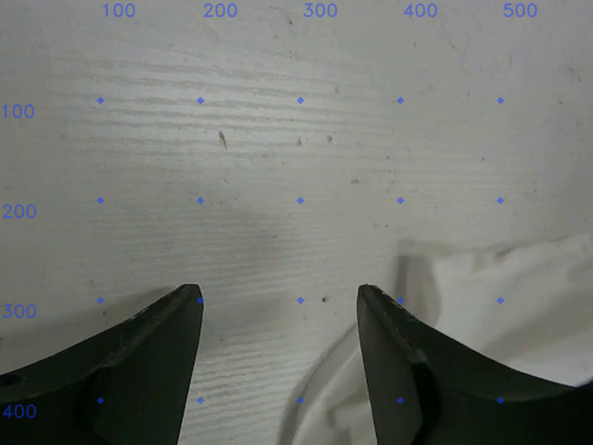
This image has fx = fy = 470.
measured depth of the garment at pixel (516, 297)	9.5 inches
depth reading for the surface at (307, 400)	7.2 inches
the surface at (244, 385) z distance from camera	6.7 inches
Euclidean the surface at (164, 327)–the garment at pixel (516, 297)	7.7 inches
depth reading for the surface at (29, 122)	5.2 inches
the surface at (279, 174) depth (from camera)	6.8 inches
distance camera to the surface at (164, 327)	4.4 inches
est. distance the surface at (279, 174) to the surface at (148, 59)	2.3 inches
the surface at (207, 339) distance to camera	6.3 inches
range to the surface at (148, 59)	5.8 inches
